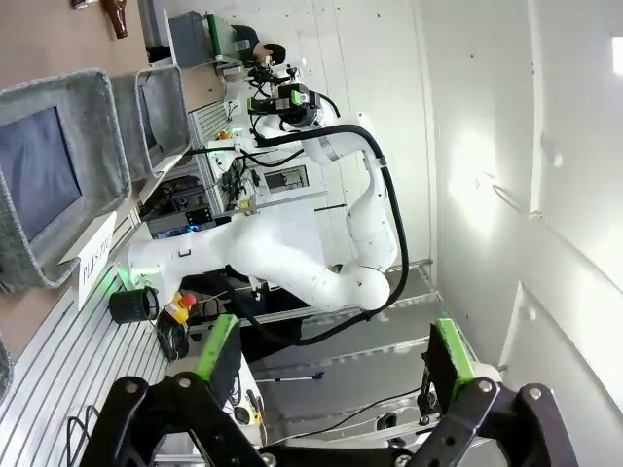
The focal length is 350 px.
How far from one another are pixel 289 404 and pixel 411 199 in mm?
2599

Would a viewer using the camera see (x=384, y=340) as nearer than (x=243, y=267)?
No

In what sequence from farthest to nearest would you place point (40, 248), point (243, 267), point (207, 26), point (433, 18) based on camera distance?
point (433, 18)
point (207, 26)
point (243, 267)
point (40, 248)

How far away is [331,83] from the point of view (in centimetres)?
328.8

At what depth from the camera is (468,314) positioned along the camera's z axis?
3.625 meters

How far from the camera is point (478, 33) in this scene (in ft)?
8.085

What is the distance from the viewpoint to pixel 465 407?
0.083m

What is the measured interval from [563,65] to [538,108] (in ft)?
1.341

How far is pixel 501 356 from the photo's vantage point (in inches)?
118.88

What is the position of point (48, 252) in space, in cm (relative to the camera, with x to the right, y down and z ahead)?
(-35.7, 1.9, 38.6)

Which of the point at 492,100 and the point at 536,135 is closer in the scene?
the point at 536,135

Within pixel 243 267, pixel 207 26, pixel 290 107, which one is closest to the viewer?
pixel 290 107

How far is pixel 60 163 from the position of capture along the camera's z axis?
0.443 meters

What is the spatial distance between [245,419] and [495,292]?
109.95 inches

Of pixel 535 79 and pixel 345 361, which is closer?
pixel 535 79

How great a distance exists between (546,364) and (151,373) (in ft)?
9.740

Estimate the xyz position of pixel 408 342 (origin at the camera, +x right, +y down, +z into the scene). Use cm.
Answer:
(103.7, 111.5, 357.1)

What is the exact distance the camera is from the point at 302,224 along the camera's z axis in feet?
6.655

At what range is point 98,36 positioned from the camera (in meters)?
0.561

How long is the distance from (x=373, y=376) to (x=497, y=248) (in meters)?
1.750

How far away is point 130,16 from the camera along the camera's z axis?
2.326ft

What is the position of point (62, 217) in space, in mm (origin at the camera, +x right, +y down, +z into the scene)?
(-374, -32, 439)

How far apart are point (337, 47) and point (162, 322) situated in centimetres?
312.4
